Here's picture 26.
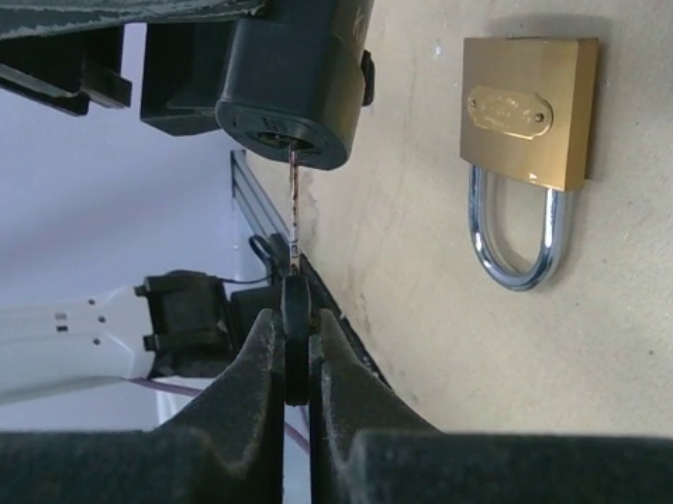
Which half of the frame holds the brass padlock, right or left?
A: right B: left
A
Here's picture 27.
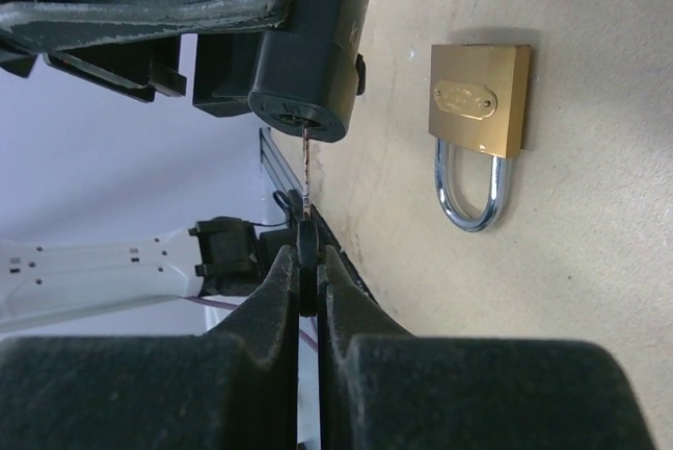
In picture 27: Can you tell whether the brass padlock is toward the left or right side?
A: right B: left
A
